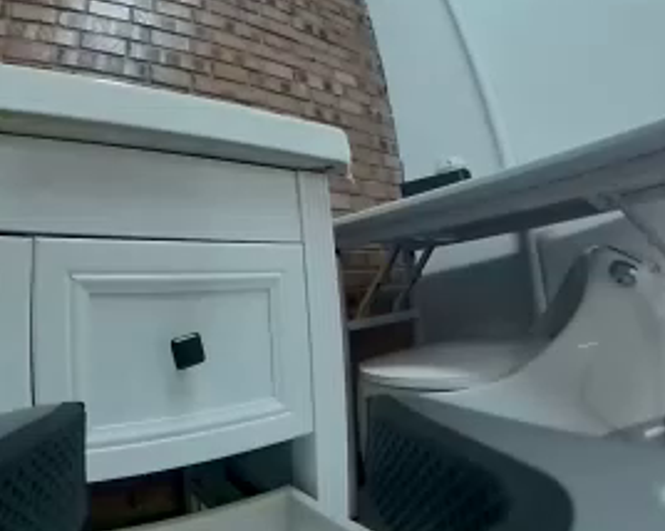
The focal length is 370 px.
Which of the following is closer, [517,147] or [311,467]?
[311,467]

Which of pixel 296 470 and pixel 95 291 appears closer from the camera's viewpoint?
pixel 95 291

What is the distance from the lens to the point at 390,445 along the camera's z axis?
0.297ft

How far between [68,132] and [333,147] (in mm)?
303

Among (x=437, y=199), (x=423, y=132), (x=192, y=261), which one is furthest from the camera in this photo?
(x=423, y=132)

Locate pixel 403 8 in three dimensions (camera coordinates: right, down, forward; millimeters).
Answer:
(319, -942, 1256)

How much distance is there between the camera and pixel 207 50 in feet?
2.704

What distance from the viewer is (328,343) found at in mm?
458

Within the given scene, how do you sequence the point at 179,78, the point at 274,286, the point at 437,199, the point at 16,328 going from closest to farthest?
the point at 16,328 → the point at 274,286 → the point at 437,199 → the point at 179,78

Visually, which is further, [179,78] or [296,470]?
[179,78]

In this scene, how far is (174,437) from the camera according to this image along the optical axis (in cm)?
32.4

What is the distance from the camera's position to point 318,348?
0.447 m

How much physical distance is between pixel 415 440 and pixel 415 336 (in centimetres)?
122.5

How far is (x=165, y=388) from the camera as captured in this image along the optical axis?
0.326 m

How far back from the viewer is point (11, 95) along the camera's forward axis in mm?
205

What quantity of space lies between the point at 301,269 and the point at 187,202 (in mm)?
155

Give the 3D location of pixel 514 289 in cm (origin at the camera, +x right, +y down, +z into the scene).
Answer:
(51.3, 7.3, 107.9)

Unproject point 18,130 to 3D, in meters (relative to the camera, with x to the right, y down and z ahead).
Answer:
(-0.266, -0.114, 0.233)

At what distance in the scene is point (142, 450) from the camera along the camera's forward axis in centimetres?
30.2

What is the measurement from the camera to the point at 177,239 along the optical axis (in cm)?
34.0

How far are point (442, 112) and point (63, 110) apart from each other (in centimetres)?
120.2

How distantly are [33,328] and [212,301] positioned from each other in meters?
0.172

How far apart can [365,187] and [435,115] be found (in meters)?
0.357
